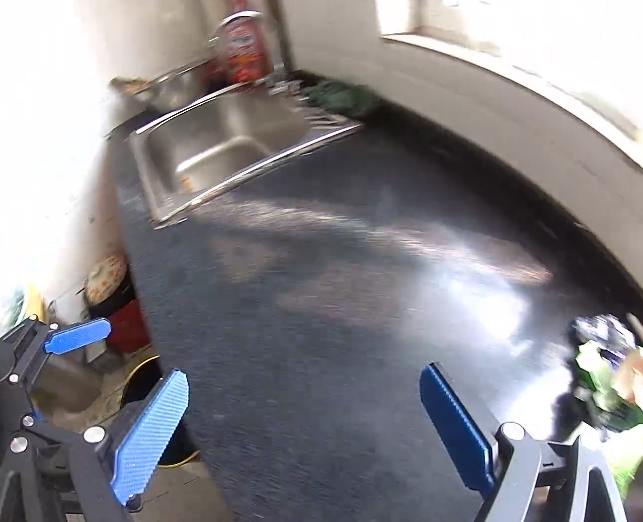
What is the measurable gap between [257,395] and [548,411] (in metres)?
0.293

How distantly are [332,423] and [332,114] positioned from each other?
53.4cm

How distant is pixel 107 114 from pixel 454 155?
39.71 inches

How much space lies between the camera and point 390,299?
307 mm

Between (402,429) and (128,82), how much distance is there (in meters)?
1.069

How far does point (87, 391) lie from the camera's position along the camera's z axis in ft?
3.061

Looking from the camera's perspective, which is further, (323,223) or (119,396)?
(119,396)

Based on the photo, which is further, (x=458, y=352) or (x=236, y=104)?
(x=236, y=104)

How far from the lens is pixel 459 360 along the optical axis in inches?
10.23

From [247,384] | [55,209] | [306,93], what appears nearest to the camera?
[247,384]

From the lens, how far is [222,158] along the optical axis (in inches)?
31.28

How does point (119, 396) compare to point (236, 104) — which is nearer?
point (236, 104)

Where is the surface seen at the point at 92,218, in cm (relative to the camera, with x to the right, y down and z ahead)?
(-87.1, -18.4, 92.2)

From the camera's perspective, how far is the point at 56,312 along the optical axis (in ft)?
3.254

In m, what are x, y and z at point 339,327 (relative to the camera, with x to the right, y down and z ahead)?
(0.018, 0.064, 0.294)

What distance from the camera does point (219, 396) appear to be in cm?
25.7

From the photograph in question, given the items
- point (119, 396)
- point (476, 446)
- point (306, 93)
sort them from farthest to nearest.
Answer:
point (119, 396), point (306, 93), point (476, 446)

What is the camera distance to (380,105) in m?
0.533

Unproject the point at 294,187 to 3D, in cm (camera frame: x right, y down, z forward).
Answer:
(-3.8, -10.6, 43.0)

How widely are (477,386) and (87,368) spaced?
1.380m

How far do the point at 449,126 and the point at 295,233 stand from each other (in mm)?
320

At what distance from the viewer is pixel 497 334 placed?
27.1 centimetres

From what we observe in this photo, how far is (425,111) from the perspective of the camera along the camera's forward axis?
46.5 cm
